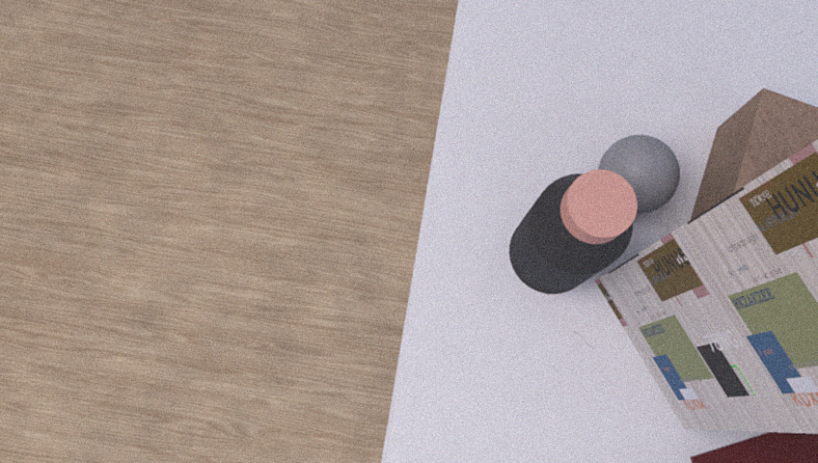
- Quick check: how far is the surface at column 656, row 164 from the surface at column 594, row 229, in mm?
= 92
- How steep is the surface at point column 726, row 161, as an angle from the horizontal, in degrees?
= 90
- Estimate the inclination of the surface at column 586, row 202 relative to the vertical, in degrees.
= 90
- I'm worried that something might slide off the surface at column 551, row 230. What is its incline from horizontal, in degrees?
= 63
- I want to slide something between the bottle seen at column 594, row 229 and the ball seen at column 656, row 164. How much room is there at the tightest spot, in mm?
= 14
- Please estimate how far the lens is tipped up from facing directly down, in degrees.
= 14
